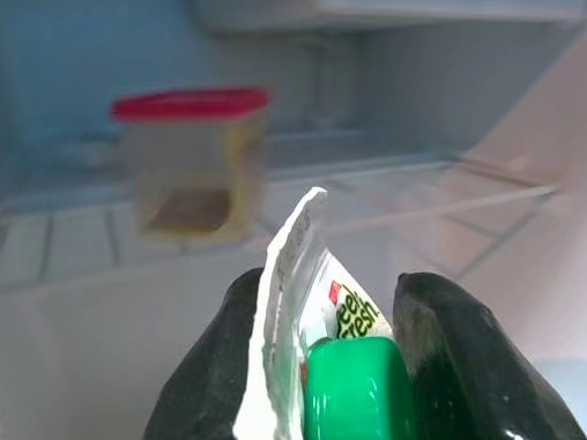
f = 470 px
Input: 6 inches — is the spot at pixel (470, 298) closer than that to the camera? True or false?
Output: True.
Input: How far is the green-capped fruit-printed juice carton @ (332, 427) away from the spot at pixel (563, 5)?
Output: Approximately 10.8 inches.
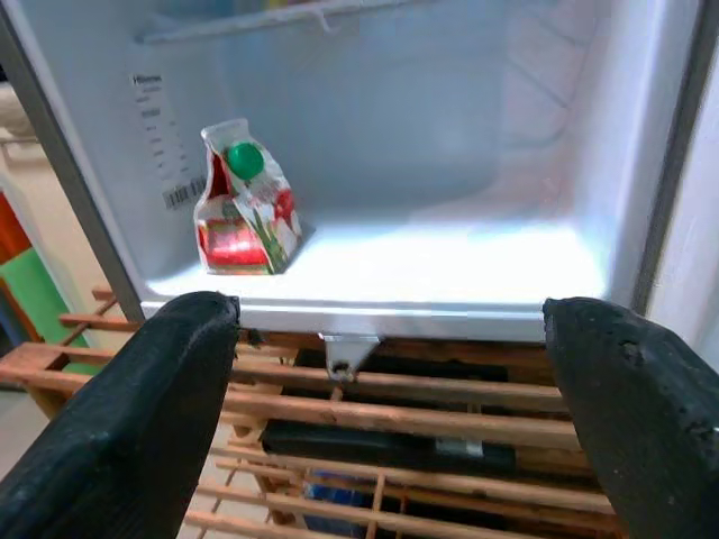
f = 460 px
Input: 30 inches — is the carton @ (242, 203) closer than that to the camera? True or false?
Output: True.
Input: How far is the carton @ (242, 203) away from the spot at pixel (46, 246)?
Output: Approximately 35.8 inches.
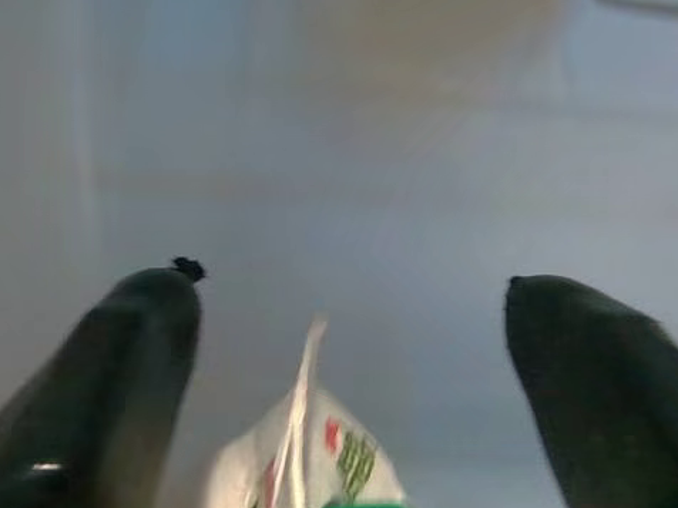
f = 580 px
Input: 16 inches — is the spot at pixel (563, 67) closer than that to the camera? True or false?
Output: True.
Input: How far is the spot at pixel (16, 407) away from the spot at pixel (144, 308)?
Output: Approximately 0.8 inches.
